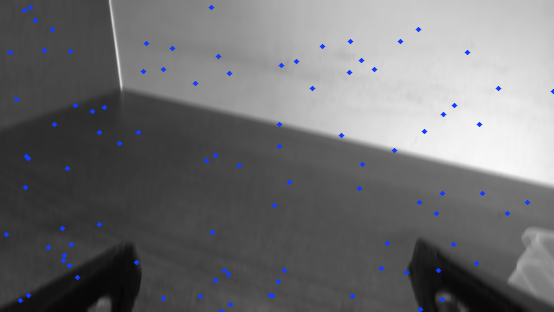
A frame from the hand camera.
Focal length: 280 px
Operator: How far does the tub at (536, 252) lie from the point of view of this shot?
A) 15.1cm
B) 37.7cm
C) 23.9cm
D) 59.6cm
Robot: C)
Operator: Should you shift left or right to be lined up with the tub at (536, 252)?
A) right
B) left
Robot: A)
